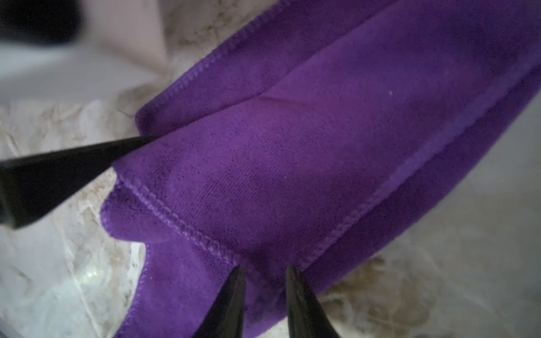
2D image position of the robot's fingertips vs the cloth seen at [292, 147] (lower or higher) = lower
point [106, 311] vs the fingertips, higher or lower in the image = lower
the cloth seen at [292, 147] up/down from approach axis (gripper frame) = 2.1 inches up
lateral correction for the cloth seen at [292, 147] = 0.5 inches to the right
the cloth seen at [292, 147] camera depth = 3.8 inches
